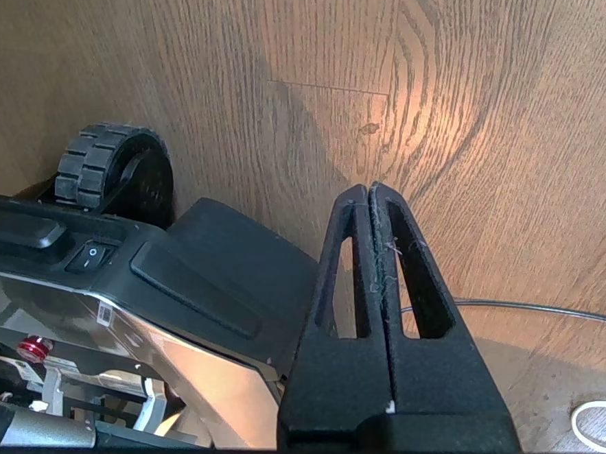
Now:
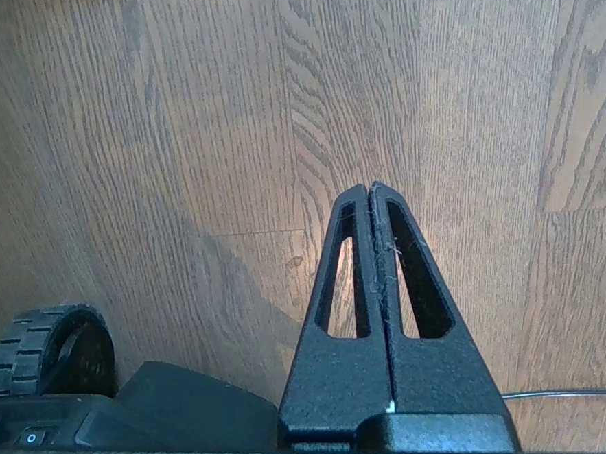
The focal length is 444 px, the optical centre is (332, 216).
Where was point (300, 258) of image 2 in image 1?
[375, 126]
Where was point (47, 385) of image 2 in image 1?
[109, 203]
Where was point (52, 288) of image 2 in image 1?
[118, 105]
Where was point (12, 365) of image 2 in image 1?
[78, 177]
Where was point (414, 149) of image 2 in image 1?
[547, 22]
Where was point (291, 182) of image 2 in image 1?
[385, 36]
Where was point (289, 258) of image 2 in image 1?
[364, 124]
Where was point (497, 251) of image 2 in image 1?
[602, 166]
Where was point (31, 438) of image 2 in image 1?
[92, 252]
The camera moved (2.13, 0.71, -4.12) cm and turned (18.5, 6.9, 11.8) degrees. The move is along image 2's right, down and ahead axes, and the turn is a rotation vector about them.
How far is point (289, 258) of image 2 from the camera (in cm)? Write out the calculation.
In image 1: (364, 124)
Lens distortion: small
Corrected for the turn = (364, 124) rotated by (-18.5, -6.9, -11.8) degrees = (306, 269)
Disparity in x = 306 - 289 = 17 px
Pixels from centre = 306 - 332 = -26 px
Depth = (focal length * move right - pixels from centre * move ahead) / disparity = (444 * 2.13 - (-26) * (-4.12)) / 17 = (945.72 - 107.12) / 17 = 838.6 / 17 = 49.3 cm
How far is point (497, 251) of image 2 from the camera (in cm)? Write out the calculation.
In image 1: (602, 166)
Lens distortion: small
Corrected for the turn = (602, 166) rotated by (-18.5, -6.9, -11.8) degrees = (533, 263)
Disparity in x = 533 - 497 = 36 px
Pixels from centre = 533 - 332 = 201 px
Depth = (focal length * move right - pixels from centre * move ahead) / disparity = (444 * 2.13 - 201 * (-4.12)) / 36 = (945.72 - (-828.12)) / 36 = 1773.84 / 36 = 49.3 cm
